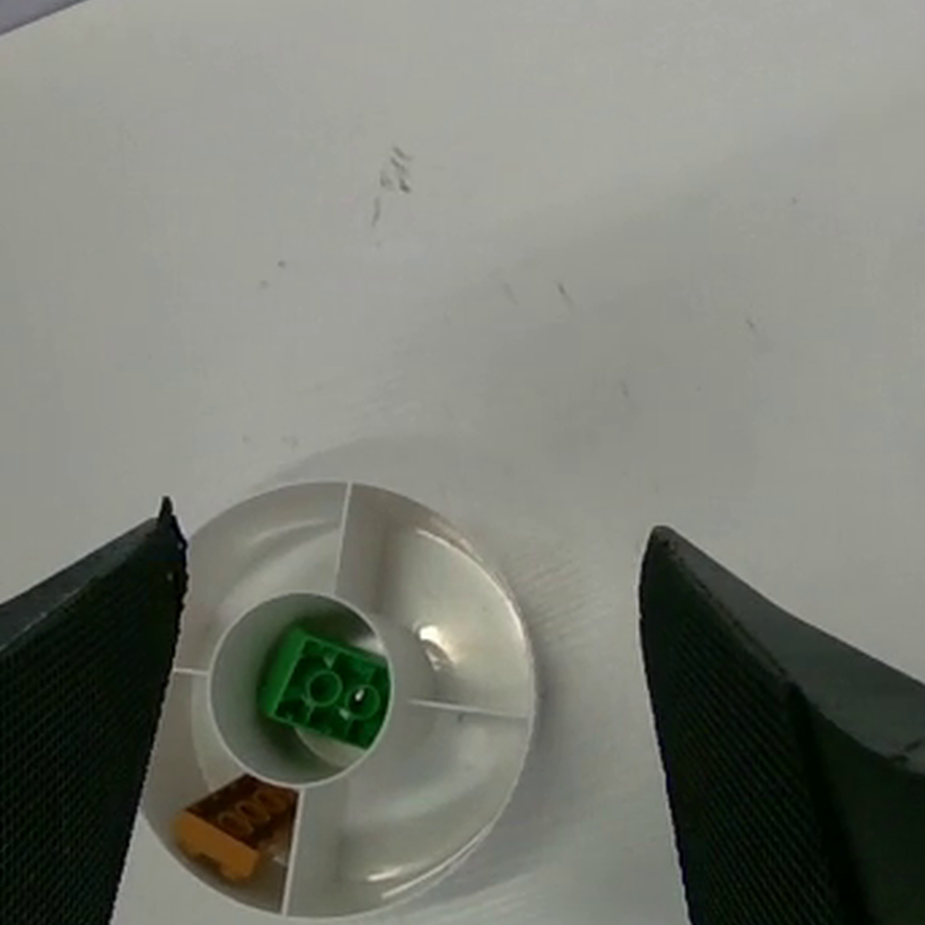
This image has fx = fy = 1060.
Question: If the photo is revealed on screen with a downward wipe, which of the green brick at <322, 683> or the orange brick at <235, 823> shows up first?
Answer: The green brick

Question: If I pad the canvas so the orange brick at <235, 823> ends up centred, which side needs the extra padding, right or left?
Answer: Left

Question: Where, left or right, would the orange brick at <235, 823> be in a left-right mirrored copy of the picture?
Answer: Right

